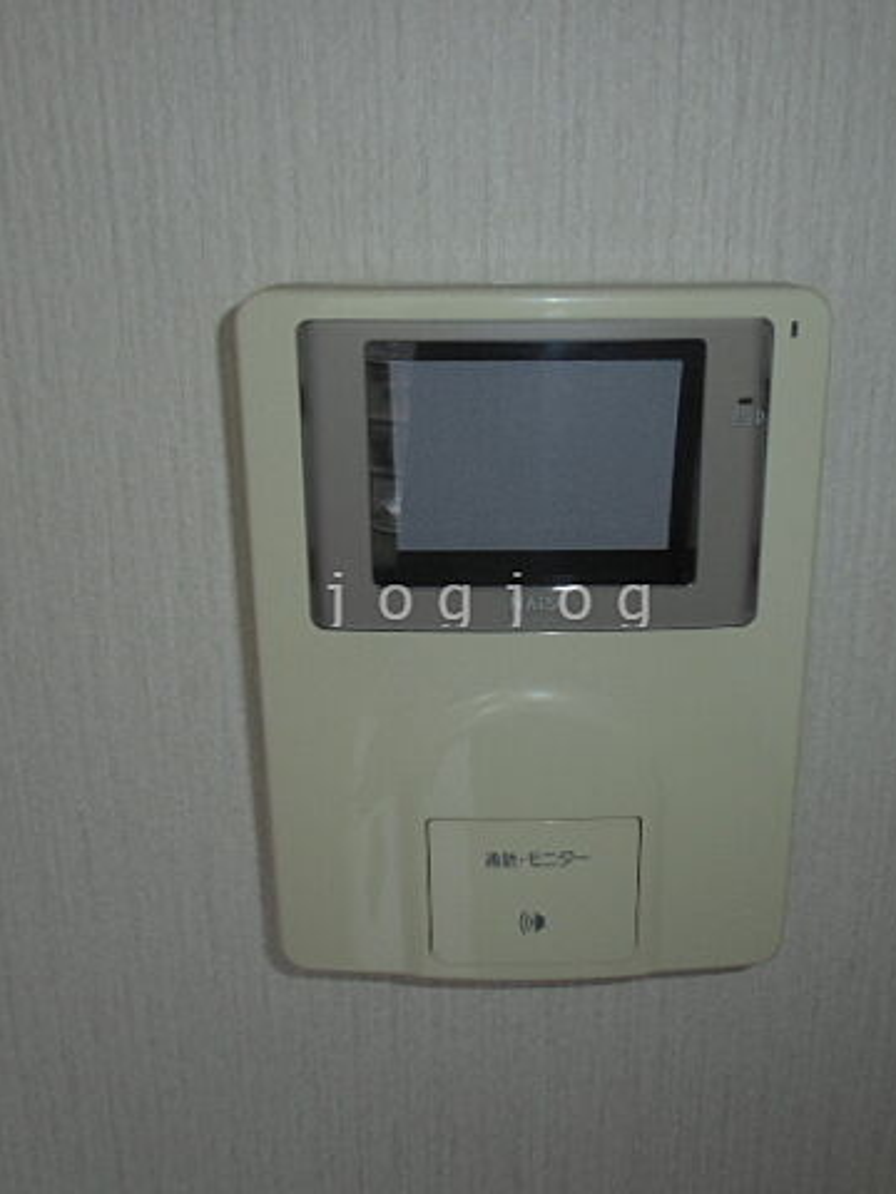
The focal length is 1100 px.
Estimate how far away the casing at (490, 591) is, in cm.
35.6
